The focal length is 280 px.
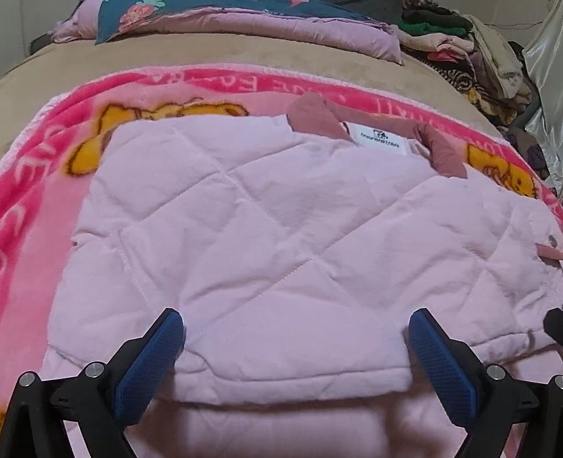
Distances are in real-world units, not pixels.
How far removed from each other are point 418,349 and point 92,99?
438 millimetres

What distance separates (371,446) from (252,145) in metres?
0.18

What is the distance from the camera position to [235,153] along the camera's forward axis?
0.16 metres

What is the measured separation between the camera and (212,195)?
5.56 inches

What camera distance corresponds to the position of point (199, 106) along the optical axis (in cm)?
32.4

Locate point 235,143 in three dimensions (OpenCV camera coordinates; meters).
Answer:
(-0.029, -0.054, 0.168)

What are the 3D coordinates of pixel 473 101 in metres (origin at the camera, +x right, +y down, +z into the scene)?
(1.079, -0.736, 1.180)

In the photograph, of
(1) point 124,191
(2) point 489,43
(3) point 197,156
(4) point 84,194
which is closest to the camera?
(1) point 124,191

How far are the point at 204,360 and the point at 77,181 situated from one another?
227 mm

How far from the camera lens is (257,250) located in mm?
125

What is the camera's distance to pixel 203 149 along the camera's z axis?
0.16 meters

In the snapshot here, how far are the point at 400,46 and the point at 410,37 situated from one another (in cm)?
12.7

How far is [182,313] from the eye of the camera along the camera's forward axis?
10.4 cm

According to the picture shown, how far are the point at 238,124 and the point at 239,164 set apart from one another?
1.78 inches

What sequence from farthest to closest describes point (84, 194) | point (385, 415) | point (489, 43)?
point (489, 43) > point (84, 194) > point (385, 415)

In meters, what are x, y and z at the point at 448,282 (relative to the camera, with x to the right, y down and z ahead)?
(0.083, 0.027, 0.119)

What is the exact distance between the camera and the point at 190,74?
38.8cm

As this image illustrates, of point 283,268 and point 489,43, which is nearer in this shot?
point 283,268

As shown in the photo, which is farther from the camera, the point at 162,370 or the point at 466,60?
the point at 466,60

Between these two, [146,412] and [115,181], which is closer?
[146,412]

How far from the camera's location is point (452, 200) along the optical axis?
0.16m

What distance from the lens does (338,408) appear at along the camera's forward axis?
114mm

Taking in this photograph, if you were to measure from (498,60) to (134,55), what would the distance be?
1731 mm
